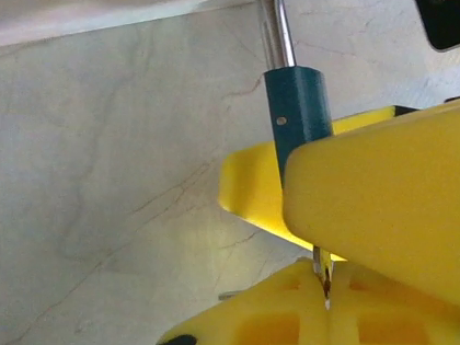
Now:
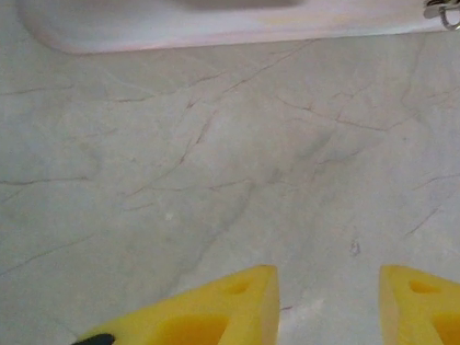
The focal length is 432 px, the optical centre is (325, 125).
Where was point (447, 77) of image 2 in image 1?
[175, 156]
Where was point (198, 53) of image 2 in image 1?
out of view
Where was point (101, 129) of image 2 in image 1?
out of view
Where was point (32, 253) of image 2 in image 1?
out of view
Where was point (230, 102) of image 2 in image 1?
out of view
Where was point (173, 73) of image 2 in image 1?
out of view
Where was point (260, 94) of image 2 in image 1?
out of view
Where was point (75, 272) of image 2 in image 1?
out of view
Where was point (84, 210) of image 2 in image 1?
out of view
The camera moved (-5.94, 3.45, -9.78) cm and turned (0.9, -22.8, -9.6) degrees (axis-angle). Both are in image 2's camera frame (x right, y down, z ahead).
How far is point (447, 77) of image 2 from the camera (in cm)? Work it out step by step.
In image 1: (175, 156)
Lens distortion: small
Corrected for the turn = (175, 156) rotated by (-0.9, 22.8, 9.6) degrees = (348, 151)
Shift in x = 348 - 447 = -99 px
Pixels from centre = 348 - 325 = 23 px
Depth = (focal length * move right - pixels from centre * move ahead) / shift = (432 * (-5.94) - 23 * (-9.78)) / (-99) = (-2566.08 - (-224.94)) / (-99) = -2341.14 / (-99) = 23.6 cm
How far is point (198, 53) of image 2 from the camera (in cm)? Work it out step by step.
In image 1: out of view, so can't triangulate
Depth by eye ≈ 14.9 cm
